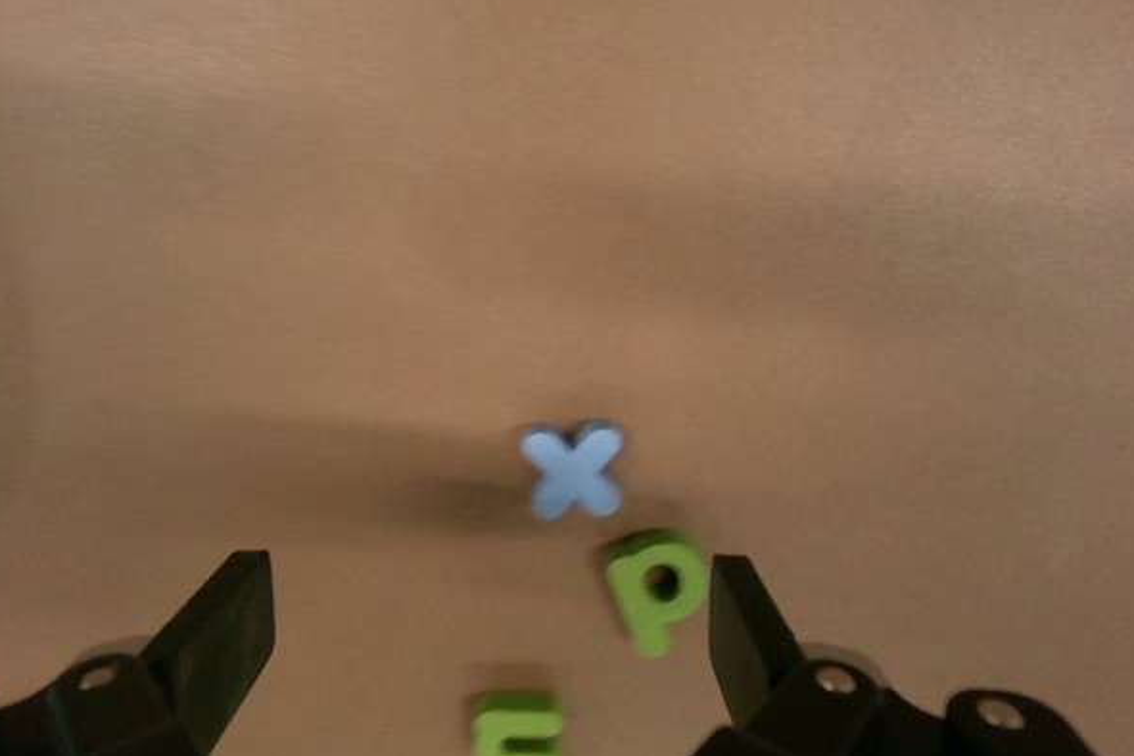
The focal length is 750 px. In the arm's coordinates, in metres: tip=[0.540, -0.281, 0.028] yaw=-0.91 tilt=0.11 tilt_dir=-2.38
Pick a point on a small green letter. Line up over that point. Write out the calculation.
Small green letter: at (517, 728)
Going straight down, the gripper lands at: (497, 518)
Offset right in the image ≈ 0.004 m
Offset up in the image ≈ -0.062 m
Image right, in the arm's axes = (cos(yaw), sin(yaw)) = (cos(-0.91), sin(-0.91)) = (0.614, -0.790)
Image up, in the arm's axes = (-sin(yaw), cos(yaw)) = (0.790, 0.614)
Move = offset right × image right + offset up × image up = 0.004 × (0.614, -0.790) + (-0.062) × (0.790, 0.614) = (-0.047, -0.041) m
Goal = tip + move = (0.540, -0.281) + (-0.047, -0.041) = (0.493, -0.322) m
Length of the move = √((-0.047)² + (-0.041)²) = 0.062 m
Already lined up (within 0.02 m)? 0.062 ≥ 0.02, so no
